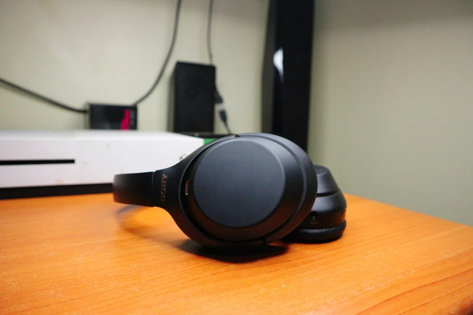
Need to know how much deeper the black speaker box located at (192, 98) is than the headphone ear cup located at (323, 212). Answer in m.
With the headphone ear cup located at (323, 212) set to zero depth, the black speaker box located at (192, 98) sits at 0.391 meters.
Estimate depth: the headphone ear cushion located at (316, 234). Answer in m.
The distance between the lens and the headphone ear cushion located at (316, 234) is 0.349 meters.
Say how far the spot at (1, 42) is from the black speaker box located at (192, 98). Answer in m.
The real-world distance between the spot at (1, 42) and the black speaker box located at (192, 98) is approximately 0.298 meters.
which of the black headphone and the spot at (180, 40) does the camera see from farther away
Of the black headphone and the spot at (180, 40), the more remote from the camera is the spot at (180, 40).
In this picture, how far from the camera is the spot at (244, 146) in m?
The distance from the camera to the spot at (244, 146) is 0.315 meters.
How far does the camera sit from the spot at (1, 42) in m?
The estimated depth of the spot at (1, 42) from the camera is 0.642 meters.
Depth to the spot at (63, 148), please. Answer in m.
Looking through the camera, the spot at (63, 148) is about 0.474 meters away.
Straight-line distance, the headphone ear cushion located at (316, 234) to the black headphone located at (242, 193) in m?
The straight-line distance between the headphone ear cushion located at (316, 234) and the black headphone located at (242, 193) is 0.085 meters.
